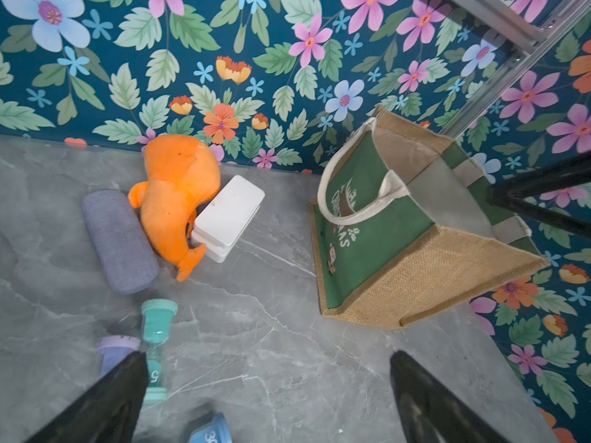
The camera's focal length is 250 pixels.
Calculate the distance from the teal hourglass located at (155, 344) to the spot at pixel (85, 44).
Around 39.6 cm.
Calculate the distance from the spot at pixel (412, 22) to the spot at pixel (461, 274).
Around 40.1 cm.
Calculate the distance from the spot at pixel (12, 224) to the spot at pixel (543, 145).
Around 94.4 cm.
